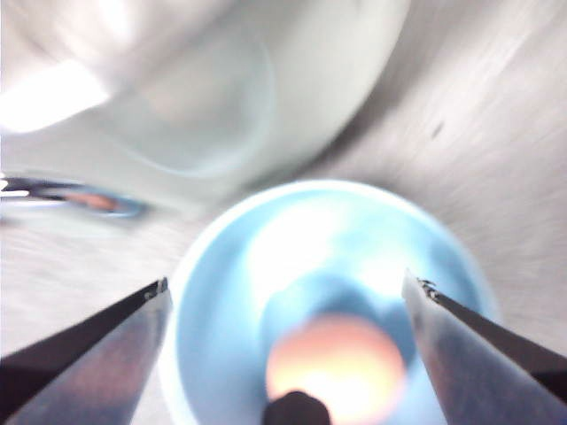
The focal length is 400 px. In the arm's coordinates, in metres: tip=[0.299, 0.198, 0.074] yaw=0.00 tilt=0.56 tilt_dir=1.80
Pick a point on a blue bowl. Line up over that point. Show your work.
Blue bowl: at (304, 250)
Spot straight below the gripper: (305, 286)
Error right in the picture ≈ 0.000 m
Error up in the picture ≈ 0.016 m
Picture right, in the arm's axes = (cos(yaw), sin(yaw)) = (cos(0.00), sin(0.00)) = (1.000, 0.000)
Picture up, in the arm's axes = (-sin(yaw), cos(yaw)) = (0.000, 1.000)
Move = error right * picture right + error up * picture up = 0.000 * (1.000, 0.000) + 0.016 * (0.000, 1.000) = (0.000, 0.016) m
Target = tip + move = (0.299, 0.198) + (0.000, 0.016) = (0.299, 0.214) m
Distance to move = sqrt(0.000^2 + 0.016^2) = 0.016 m
Lined up before moving (within 0.02 m)? 0.016 < 0.02, so yes
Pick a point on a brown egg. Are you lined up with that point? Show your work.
Brown egg: at (337, 359)
Spot straight below the gripper: (305, 286)
Error right in the picture ≈ 0.015 m
Error up in the picture ≈ -0.026 m
Picture right, in the arm's axes = (cos(yaw), sin(yaw)) = (cos(0.00), sin(0.00)) = (1.000, 0.000)
Picture up, in the arm's axes = (-sin(yaw), cos(yaw)) = (0.000, 1.000)
Move = error right * picture right + error up * picture up = 0.015 * (1.000, 0.000) + (-0.026) * (0.000, 1.000) = (0.015, -0.026) m
Target = tip + move = (0.299, 0.198) + (0.015, -0.026) = (0.314, 0.172) m
Distance to move = sqrt(0.015^2 + (-0.026)^2) = 0.030 m
Lined up (within 0.02 m)? 0.030 >= 0.02, so no
